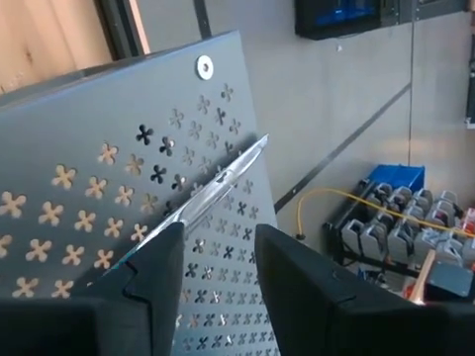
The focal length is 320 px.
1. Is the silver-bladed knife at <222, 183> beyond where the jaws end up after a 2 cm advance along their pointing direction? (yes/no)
yes
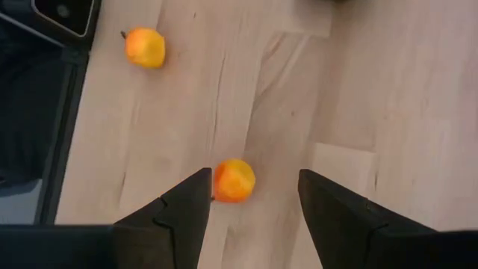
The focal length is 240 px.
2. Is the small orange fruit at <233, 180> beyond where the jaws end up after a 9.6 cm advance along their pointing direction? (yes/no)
no
